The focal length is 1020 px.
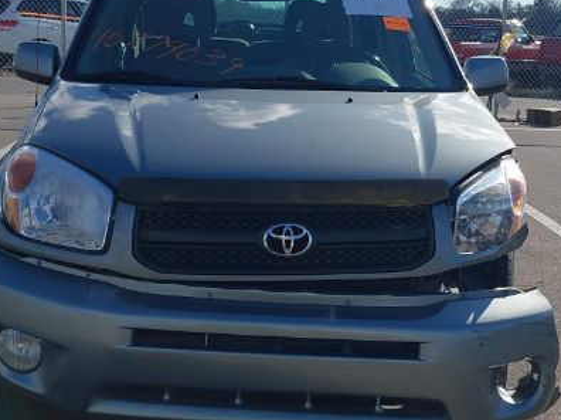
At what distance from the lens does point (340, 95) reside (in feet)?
13.3

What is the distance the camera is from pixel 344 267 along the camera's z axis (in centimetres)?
317

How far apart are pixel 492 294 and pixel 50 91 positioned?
6.53 feet

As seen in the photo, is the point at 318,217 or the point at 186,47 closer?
the point at 318,217

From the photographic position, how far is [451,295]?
318 centimetres

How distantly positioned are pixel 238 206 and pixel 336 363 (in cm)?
57

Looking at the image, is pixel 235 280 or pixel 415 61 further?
pixel 415 61

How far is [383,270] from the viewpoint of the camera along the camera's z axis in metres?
3.19

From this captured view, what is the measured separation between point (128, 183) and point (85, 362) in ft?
1.83

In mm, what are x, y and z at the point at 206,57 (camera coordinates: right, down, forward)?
(-320, -657, 4378)

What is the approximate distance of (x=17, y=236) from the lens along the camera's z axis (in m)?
3.25

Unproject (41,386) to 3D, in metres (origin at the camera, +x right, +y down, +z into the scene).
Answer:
(-0.72, 0.53, 3.06)

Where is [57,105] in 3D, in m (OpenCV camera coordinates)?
(-0.84, -0.39, 3.82)

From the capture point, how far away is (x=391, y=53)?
15.1 feet

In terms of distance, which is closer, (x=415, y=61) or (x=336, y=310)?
(x=336, y=310)

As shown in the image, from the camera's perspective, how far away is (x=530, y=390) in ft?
10.7

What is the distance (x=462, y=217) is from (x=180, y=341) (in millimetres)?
1009

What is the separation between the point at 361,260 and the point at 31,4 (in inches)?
737

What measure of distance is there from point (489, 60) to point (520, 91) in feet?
52.6

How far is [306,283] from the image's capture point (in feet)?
10.4

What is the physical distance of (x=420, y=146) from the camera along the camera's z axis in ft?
11.4
